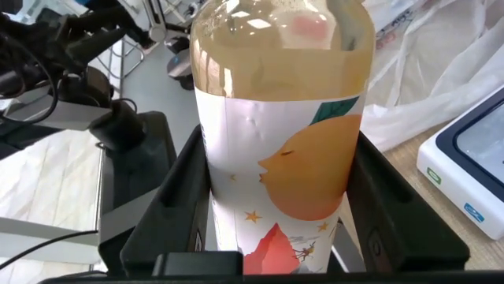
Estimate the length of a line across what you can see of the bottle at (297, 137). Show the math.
True size ≈ 5.3 cm
Opposite edges: (203, 137), (357, 137)
Apparent size = 357 − 203 = 154 px
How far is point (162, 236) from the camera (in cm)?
6.9
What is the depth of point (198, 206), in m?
0.084
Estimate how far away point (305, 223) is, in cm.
9.6
